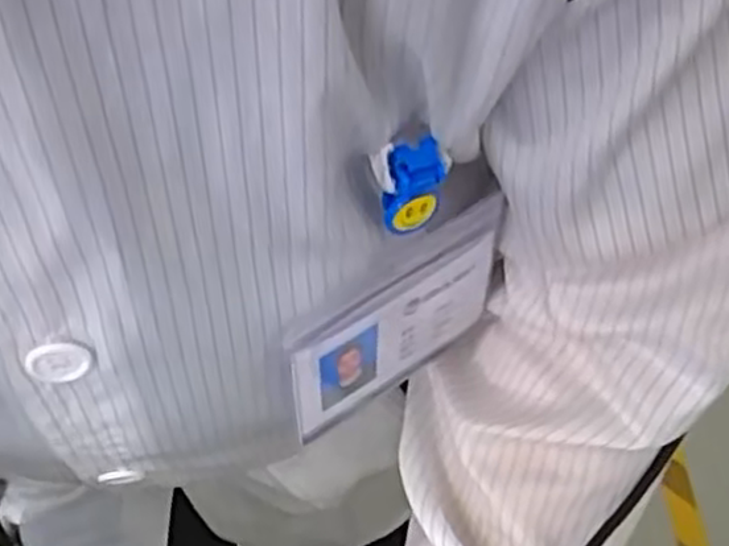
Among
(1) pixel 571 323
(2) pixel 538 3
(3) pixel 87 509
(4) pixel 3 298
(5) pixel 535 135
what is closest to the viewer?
(2) pixel 538 3

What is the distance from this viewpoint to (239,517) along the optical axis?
0.582 meters

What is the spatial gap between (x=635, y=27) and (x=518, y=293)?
0.126m

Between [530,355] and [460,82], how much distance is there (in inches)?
5.78

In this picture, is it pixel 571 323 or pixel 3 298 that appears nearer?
pixel 3 298

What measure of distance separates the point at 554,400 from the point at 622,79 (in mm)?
130

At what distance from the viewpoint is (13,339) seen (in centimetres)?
28.2

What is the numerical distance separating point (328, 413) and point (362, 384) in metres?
0.017

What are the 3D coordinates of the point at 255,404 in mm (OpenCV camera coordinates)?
(-39, 48, 330)

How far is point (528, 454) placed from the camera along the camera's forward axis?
0.354 m

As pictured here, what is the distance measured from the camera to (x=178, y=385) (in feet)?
1.041

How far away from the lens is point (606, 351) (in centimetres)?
34.9

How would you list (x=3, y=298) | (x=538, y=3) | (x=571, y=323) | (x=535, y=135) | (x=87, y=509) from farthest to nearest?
(x=87, y=509) → (x=571, y=323) → (x=535, y=135) → (x=3, y=298) → (x=538, y=3)

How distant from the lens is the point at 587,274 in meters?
0.333

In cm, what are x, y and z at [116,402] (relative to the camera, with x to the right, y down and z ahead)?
(-8.6, 4.6, 32.1)

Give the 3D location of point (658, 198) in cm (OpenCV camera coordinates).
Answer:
(9.2, -2.3, 29.4)

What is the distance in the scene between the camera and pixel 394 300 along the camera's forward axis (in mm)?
322

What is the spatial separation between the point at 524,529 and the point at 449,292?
0.098m

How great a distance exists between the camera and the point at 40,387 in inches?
12.08

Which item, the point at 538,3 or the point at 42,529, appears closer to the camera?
the point at 538,3

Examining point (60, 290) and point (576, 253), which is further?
point (576, 253)

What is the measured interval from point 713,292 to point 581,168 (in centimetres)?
7.6

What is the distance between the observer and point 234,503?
1.870ft
